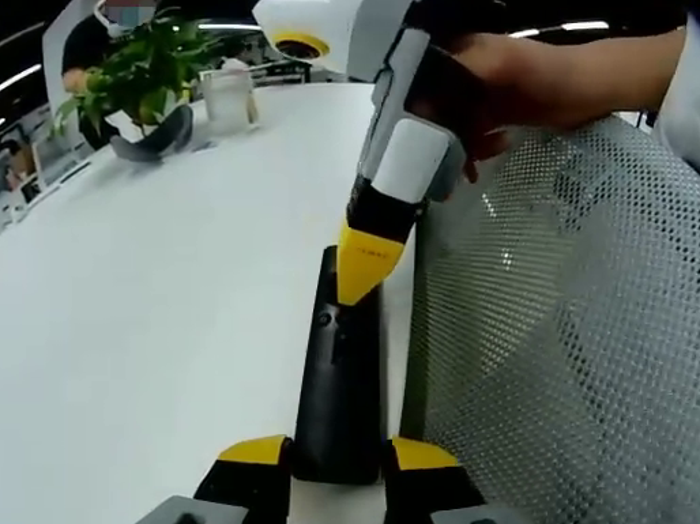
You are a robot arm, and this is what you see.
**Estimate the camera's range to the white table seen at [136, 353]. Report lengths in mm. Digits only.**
152

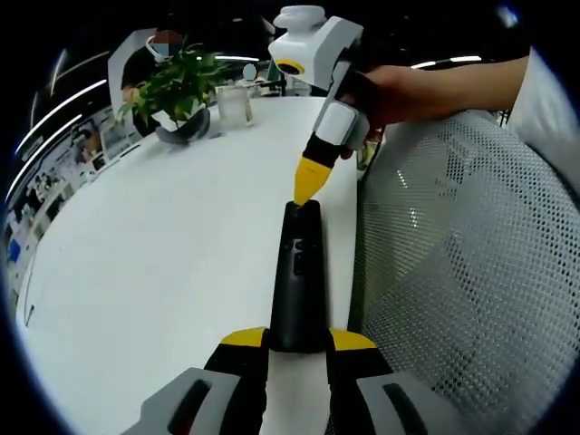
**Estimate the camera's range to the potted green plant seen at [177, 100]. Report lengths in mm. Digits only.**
376

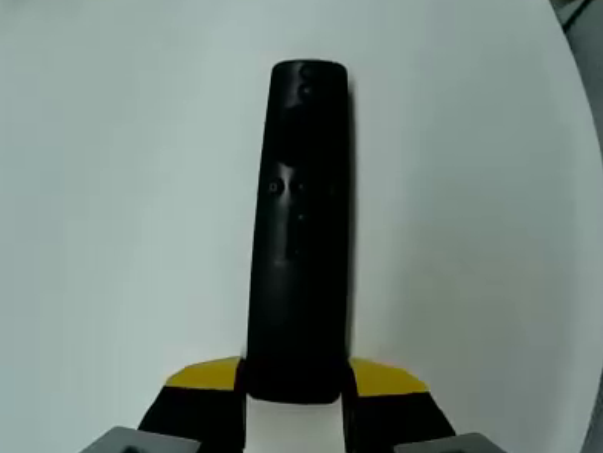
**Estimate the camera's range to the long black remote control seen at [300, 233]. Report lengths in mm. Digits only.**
121

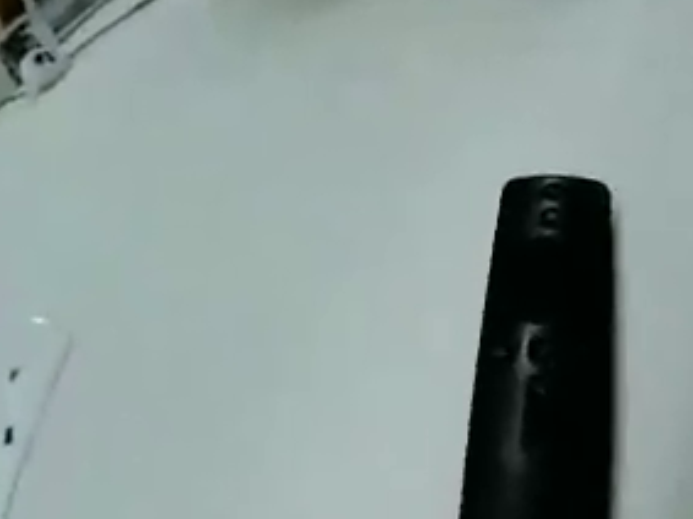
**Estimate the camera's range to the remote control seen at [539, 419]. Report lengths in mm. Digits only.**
123

